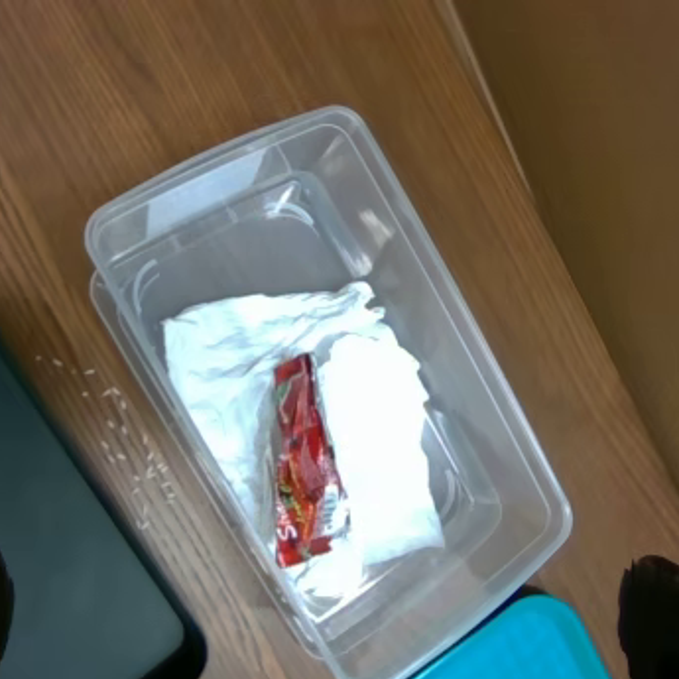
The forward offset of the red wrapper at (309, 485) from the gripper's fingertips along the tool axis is 265mm.
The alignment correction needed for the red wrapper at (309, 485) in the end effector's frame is 7mm left and 185mm down.
